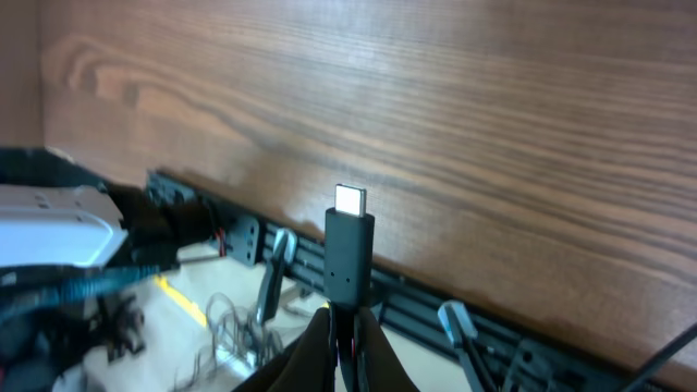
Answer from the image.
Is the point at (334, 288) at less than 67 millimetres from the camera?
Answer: Nope.
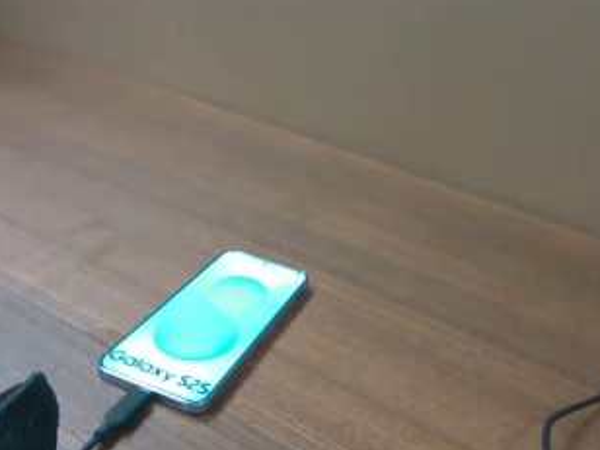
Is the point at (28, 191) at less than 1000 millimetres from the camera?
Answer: Yep.
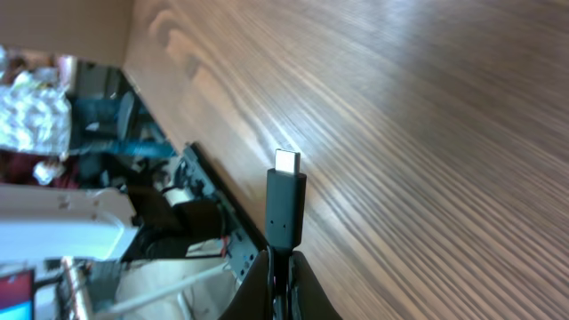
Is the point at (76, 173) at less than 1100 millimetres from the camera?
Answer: Nope.
